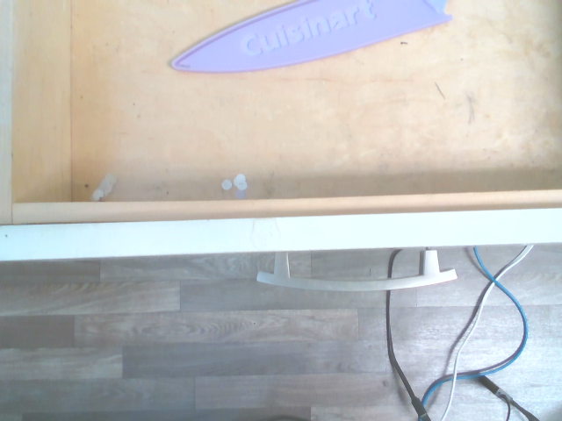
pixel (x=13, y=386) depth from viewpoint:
1087 mm.
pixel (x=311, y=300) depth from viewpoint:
1094 mm.
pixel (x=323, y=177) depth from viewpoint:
413 mm.
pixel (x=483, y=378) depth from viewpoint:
1075 mm.
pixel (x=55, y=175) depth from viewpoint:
383 mm.
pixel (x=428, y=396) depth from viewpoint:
1079 mm.
